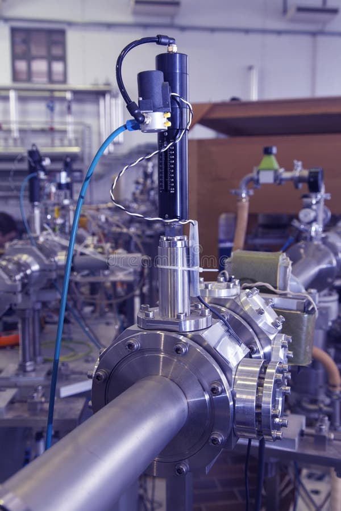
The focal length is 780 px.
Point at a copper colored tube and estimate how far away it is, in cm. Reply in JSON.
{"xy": [241, 223], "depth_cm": 136.7}
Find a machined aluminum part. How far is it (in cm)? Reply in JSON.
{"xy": [190, 381], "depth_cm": 68.6}
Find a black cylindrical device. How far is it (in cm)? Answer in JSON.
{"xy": [179, 149], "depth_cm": 75.2}
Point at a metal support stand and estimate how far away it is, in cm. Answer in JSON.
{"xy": [25, 340], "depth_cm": 141.5}
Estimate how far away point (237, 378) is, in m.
0.71
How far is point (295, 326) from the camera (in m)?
0.92
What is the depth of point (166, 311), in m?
0.73
